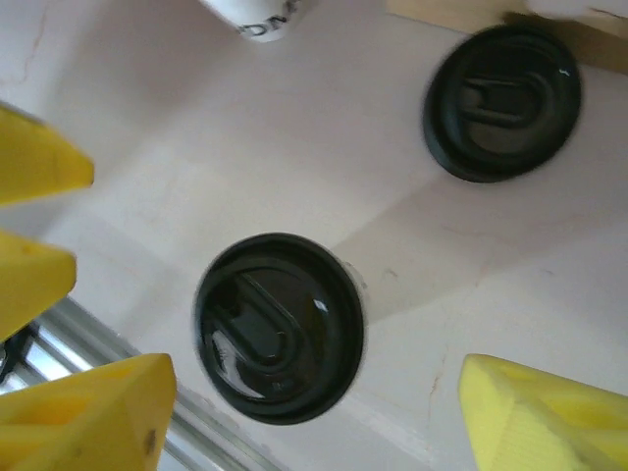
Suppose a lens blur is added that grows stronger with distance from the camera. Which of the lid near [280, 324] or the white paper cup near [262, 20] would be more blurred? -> the white paper cup
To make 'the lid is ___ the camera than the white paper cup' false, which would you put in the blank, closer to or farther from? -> farther from
